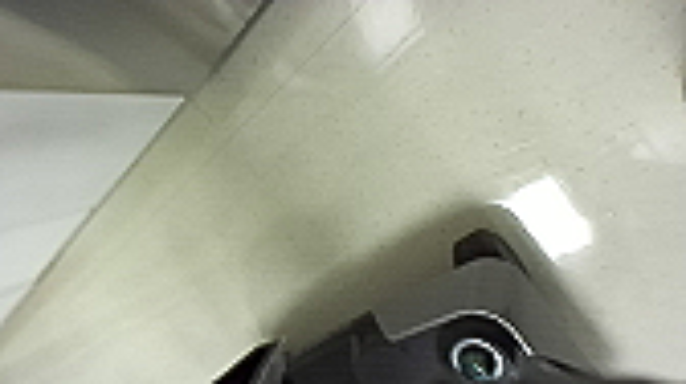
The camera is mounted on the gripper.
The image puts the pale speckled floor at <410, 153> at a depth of 0.70 metres.
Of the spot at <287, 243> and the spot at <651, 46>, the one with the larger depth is the spot at <287, 243>.
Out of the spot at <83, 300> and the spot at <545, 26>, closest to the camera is the spot at <545, 26>.
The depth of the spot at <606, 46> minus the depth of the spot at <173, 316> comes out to -0.55 metres.
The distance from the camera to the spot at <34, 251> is 1.00 metres.
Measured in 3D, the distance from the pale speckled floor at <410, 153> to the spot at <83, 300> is 1.31 metres.
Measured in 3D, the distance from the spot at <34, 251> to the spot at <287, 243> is 0.73 metres.
